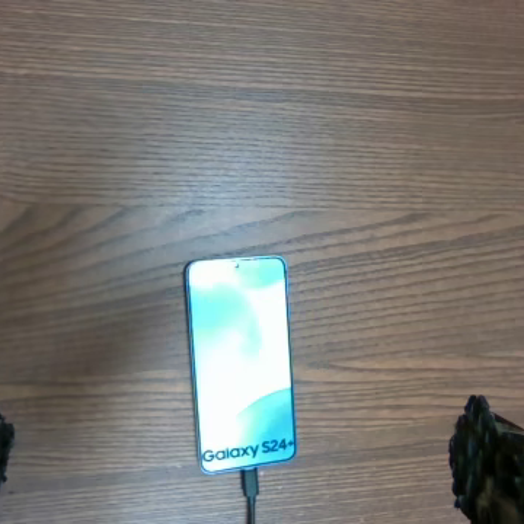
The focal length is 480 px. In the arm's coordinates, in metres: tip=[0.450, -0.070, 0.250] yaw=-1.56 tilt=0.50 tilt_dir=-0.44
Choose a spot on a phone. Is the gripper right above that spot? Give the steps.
Phone: pixel (237, 286)
Going straight down, the gripper lands at: (154, 305)
Error right in the picture ≈ 0.060 m
Error up in the picture ≈ 0.014 m
Picture right, in the arm's axes = (cos(yaw), sin(yaw)) = (cos(-1.56), sin(-1.56)) = (0.011, -1.000)
Picture up, in the arm's axes = (-sin(yaw), cos(yaw)) = (1.000, 0.011)
Move = error right · picture right + error up · picture up = 0.060 · (0.011, -1.000) + 0.014 · (1.000, 0.011) = (0.015, -0.060) m
Goal = tip + move = (0.450, -0.070) + (0.015, -0.060) = (0.465, -0.130) m
Length of the move = √(0.015² + (-0.060)²) = 0.062 m
Lined up (within 0.02 m)? 0.062 ≥ 0.02, so no
